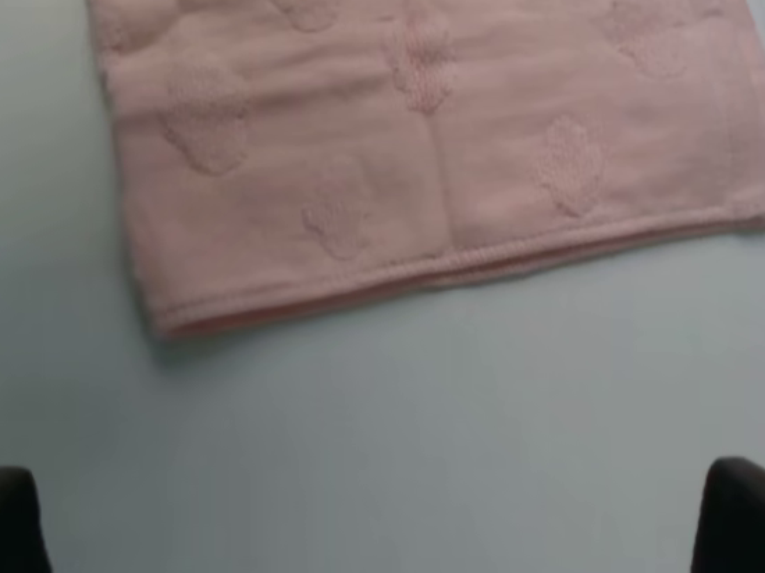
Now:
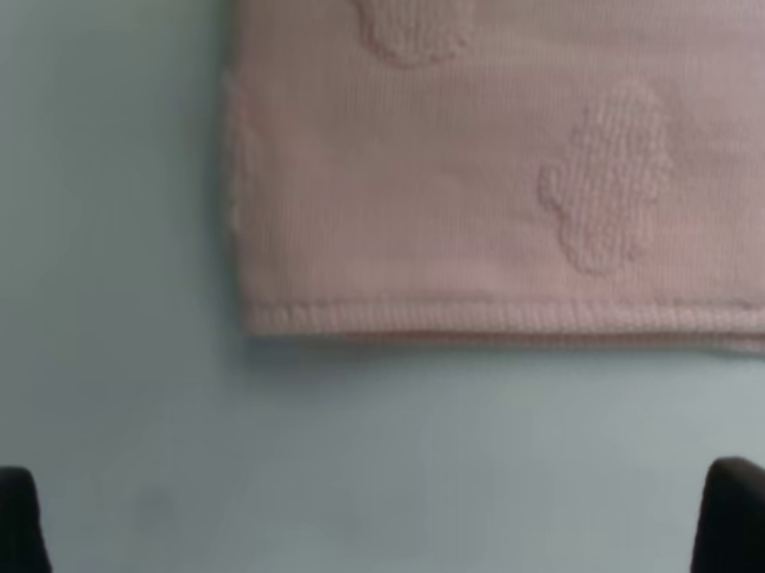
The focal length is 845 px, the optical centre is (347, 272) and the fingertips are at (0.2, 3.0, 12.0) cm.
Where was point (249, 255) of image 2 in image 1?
[148, 290]
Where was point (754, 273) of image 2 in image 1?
[431, 238]
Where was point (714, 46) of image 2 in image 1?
[377, 129]
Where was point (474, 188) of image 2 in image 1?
[268, 229]
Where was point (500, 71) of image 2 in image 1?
[269, 164]
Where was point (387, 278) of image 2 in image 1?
[228, 285]
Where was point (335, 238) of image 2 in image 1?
[194, 268]
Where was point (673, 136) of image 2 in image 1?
[368, 179]
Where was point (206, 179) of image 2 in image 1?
[119, 257]
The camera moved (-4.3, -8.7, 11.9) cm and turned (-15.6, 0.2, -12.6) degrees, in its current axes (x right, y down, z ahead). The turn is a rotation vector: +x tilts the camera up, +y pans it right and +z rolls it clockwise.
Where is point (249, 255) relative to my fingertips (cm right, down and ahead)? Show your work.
In image 1: (148, 290)
Lens distortion: small
With the camera's turn undone = (148, 290) rotated by (15.6, -0.2, 12.6) degrees = (164, 10)
Parallax in y = 10 − 255 = -245 px
Pixels from centre = 10 − 272 = -262 px
Depth = (focal length × move down − pixels from centre × move ahead) ÷ parallax = (845 × (-8.7) − (-262) × 11.9) ÷ (-245) = (-7351.5 − (-3117.8)) ÷ (-245) = -4233.7 ÷ (-245) = 17.3 cm
Right of the camera = (x − centre x) × depth ÷ focal length = (249 − 347) × 17.3 ÷ 845 = -2.0 cm
Down from the camera = (y − centre y) × depth ÷ focal length = (255 − 272) × 17.3 ÷ 845 = -0.3 cm
From the fingertips = (right, down, depth) − fingertips = (-2.0, -0.3, 17.3) − (0.2, 3.0, 12.0) = (-2.2, -3.3, 5.3) cm
Between the fingers? no
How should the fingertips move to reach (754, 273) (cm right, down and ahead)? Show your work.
In image 1: (431, 238)
Lens distortion: small
With the camera's turn undone = (431, 238) rotated by (15.6, -0.2, 12.6) degrees = (464, 21)
Parallax in x = 464 − 754 = -290 px
Pixels from centre = 464 − 347 = 117 px
Depth = (focal length × move right − pixels from centre × move ahead) ÷ parallax = (845 × (-4.3) − 117 × 11.9) ÷ (-290) = (-3633.5 − 1392.3) ÷ (-290) = -5025.8 ÷ (-290) = 17.3 cm
Right of the camera = (x − centre x) × depth ÷ focal length = (754 − 347) × 17.3 ÷ 845 = 8.3 cm
Down from the camera = (y − centre y) × depth ÷ focal length = (273 − 272) × 17.3 ÷ 845 = 0.0 cm
From the fingertips = (right, down, depth) − fingertips = (8.3, 0.0, 17.3) − (0.2, 3.0, 12.0) = (8.1, -3.0, 5.3) cm
Between the fingers? no
